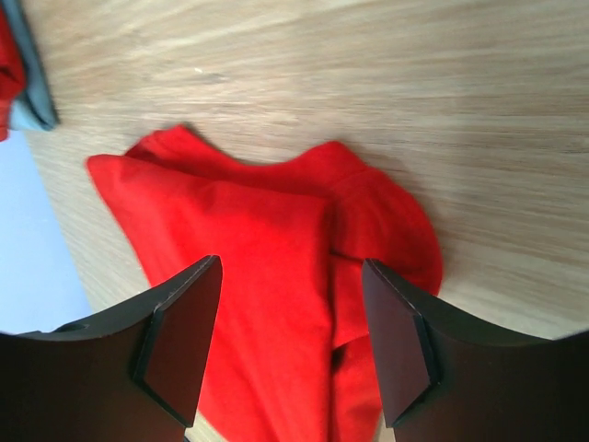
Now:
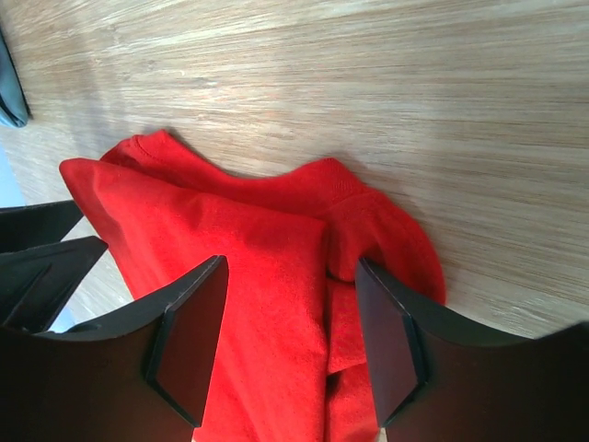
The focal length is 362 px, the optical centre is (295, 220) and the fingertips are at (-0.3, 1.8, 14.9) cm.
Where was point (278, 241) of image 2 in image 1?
[284, 221]
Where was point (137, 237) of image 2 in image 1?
[155, 224]
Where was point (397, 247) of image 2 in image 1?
[395, 222]
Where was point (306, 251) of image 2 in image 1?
[310, 230]
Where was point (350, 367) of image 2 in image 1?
[354, 340]
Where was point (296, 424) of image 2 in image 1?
[303, 399]
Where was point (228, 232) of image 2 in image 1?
[238, 215]
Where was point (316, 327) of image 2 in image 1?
[321, 302]
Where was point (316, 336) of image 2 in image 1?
[321, 311]
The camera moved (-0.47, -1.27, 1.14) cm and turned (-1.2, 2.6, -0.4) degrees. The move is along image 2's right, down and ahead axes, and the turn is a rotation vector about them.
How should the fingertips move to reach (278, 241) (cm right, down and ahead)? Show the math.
Same point in image 1: (284, 221)
Lens distortion: small
Corrected for the turn = (284, 221) rotated by (1.2, -2.6, 0.4) degrees = (268, 213)
Shift in y = 213 - 241 = -28 px
Pixels from centre = 213 - 220 = -7 px
Depth = (focal length × move down - pixels from centre × move ahead) / shift = (362 × (-1.27) - (-7) × 1.14) / (-28) = (-459.74 - (-7.98)) / (-28) = -451.76 / (-28) = 16.1 cm
Right of the camera = (x - centre x) × depth / focal length = (278 - 295) × 16.1 / 362 = -0.8 cm
Down from the camera = (y - centre y) × depth / focal length = (241 - 220) × 16.1 / 362 = 0.9 cm
Offset = (right, down, depth) - fingertips = (-0.8, 0.9, 16.1) - (-0.3, 1.8, 14.9) = (-0.5, -0.9, 1.2) cm
Is that point where the fingertips would close? maybe
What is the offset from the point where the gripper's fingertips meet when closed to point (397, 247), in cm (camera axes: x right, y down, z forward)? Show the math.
Same point in image 1: (395, 222)
Lens distortion: small
Corrected for the turn = (395, 222) rotated by (1.2, -2.6, 0.4) degrees = (378, 215)
Shift in y = 215 - 247 = -32 px
Pixels from centre = 215 - 220 = -5 px
Depth = (focal length × move down - pixels from centre × move ahead) / shift = (362 × (-1.27) - (-5) × 1.14) / (-32) = (-459.74 - (-5.7)) / (-32) = -454.04 / (-32) = 14.2 cm
Right of the camera = (x - centre x) × depth / focal length = (397 - 295) × 14.2 / 362 = 4.0 cm
Down from the camera = (y - centre y) × depth / focal length = (247 - 220) × 14.2 / 362 = 1.1 cm
Offset = (right, down, depth) - fingertips = (4.0, 1.1, 14.2) - (-0.3, 1.8, 14.9) = (4.3, -0.7, -0.7) cm
Is that point where the fingertips would close? maybe
